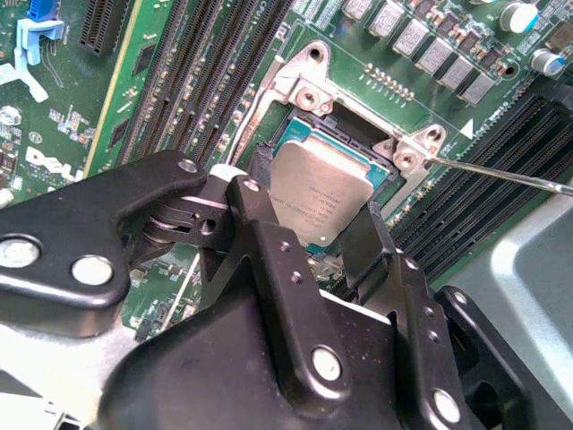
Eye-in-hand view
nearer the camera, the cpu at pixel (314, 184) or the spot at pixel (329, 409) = the spot at pixel (329, 409)
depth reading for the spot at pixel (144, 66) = 12 centimetres
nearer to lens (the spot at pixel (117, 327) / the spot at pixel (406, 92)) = the spot at pixel (117, 327)
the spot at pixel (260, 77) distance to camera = 13 centimetres
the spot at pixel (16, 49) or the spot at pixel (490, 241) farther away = the spot at pixel (490, 241)
